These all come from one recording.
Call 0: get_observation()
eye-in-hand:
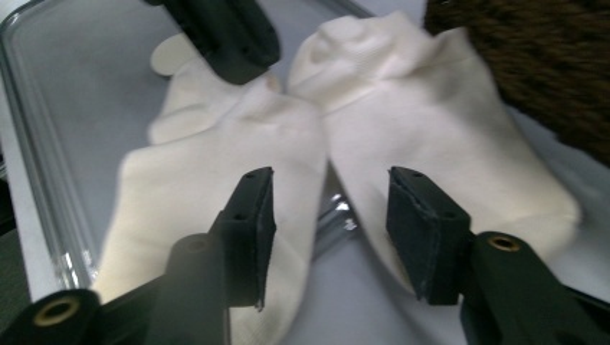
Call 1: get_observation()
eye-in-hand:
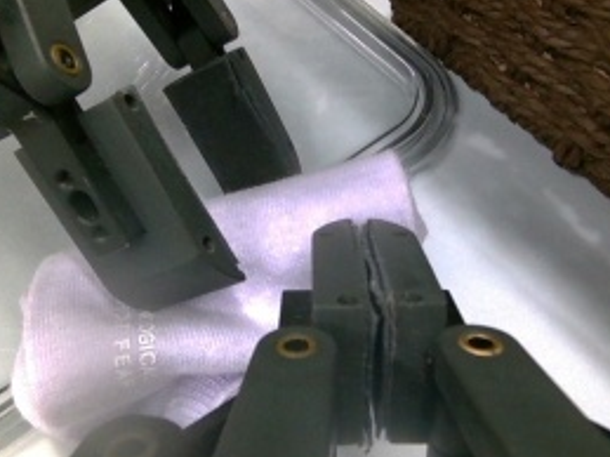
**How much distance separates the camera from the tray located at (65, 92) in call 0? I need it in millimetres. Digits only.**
200

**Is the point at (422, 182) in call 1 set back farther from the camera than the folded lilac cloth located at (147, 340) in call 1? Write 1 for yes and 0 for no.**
1

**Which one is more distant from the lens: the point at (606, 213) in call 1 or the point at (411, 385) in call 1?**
point at (606, 213) in call 1

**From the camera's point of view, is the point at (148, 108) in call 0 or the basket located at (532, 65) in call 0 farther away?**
point at (148, 108) in call 0

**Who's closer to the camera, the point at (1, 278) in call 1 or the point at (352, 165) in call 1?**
point at (352, 165) in call 1

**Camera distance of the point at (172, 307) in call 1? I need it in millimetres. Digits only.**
93

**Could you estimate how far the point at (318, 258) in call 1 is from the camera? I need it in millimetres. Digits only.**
83

